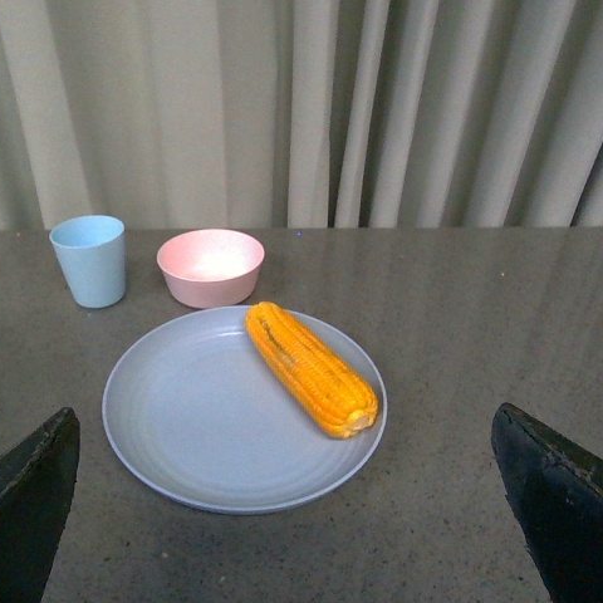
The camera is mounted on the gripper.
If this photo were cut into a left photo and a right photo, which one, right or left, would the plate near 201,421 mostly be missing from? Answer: right
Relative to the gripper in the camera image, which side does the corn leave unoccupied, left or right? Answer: left
